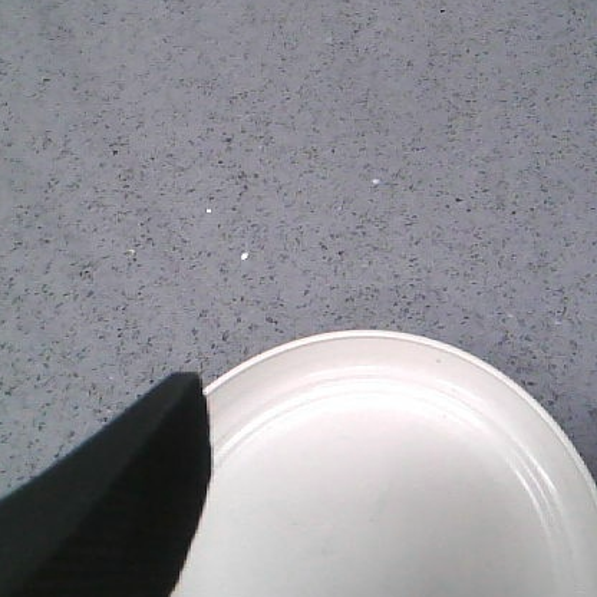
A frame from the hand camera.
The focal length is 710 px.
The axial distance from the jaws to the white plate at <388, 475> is 14.5 cm.
